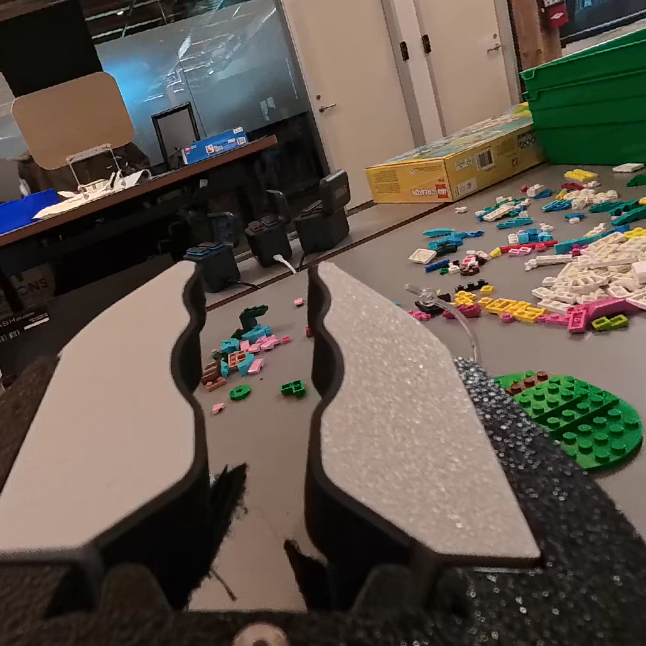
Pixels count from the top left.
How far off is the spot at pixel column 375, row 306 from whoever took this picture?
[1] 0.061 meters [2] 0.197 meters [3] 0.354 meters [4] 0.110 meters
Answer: 4
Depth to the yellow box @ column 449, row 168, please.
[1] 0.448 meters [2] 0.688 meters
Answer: 2
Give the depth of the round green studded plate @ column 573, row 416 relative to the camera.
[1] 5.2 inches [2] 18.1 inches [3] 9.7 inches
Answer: 3
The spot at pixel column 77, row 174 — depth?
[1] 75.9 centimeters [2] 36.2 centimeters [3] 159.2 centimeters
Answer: 3
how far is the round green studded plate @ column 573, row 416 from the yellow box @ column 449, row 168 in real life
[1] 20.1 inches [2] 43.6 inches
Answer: 1
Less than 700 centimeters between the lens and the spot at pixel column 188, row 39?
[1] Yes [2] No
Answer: 1
